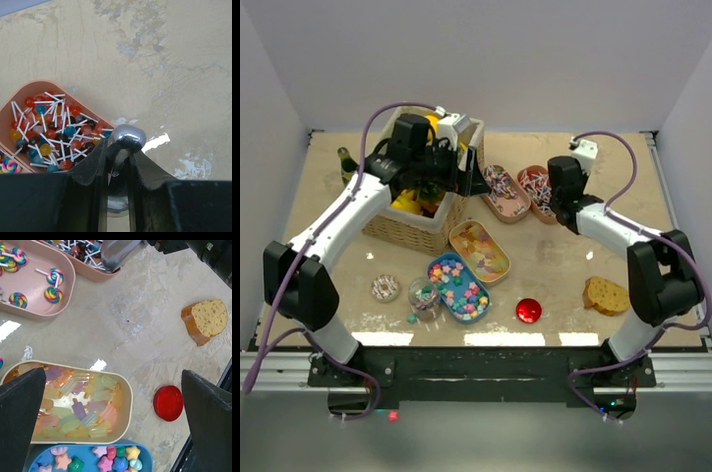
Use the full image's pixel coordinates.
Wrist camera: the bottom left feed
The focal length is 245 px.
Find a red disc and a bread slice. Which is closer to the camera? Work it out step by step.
Red disc: at (168, 402), depth: about 46.1 cm
Bread slice: at (204, 319), depth: about 51.5 cm
Comparison: 46.1 < 51.5
Answer: red disc
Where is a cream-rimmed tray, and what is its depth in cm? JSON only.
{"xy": [129, 397], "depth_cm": 38.1}
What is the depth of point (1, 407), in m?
0.093
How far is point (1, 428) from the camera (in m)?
0.093
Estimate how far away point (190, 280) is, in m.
0.544
